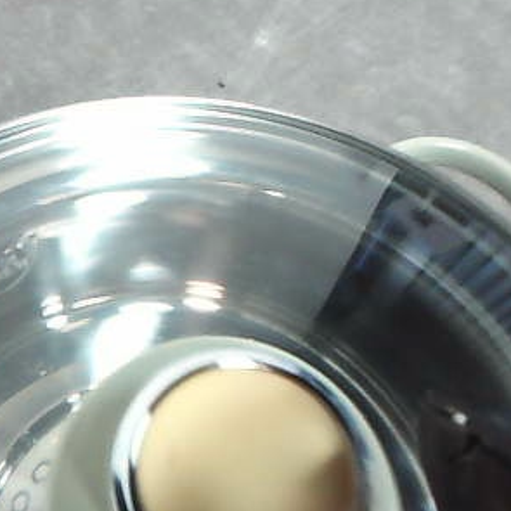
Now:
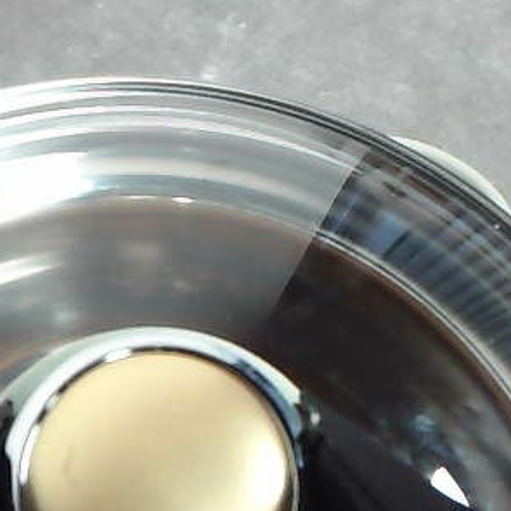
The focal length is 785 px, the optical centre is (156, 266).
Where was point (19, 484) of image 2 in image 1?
moved
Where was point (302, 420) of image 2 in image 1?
moved
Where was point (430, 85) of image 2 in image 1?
[482, 69]
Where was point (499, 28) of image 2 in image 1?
out of view
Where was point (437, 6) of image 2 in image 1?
out of view
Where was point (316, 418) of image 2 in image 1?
moved
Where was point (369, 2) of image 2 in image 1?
out of view
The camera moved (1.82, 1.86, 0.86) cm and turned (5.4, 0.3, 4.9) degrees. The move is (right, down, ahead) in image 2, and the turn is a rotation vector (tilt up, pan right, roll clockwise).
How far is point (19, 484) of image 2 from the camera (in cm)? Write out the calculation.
In image 1: it moved, so can't triangulate
Depth ~ 10.7 cm
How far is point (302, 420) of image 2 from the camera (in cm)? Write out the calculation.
In image 1: it moved, so can't triangulate
Depth ~ 11.9 cm
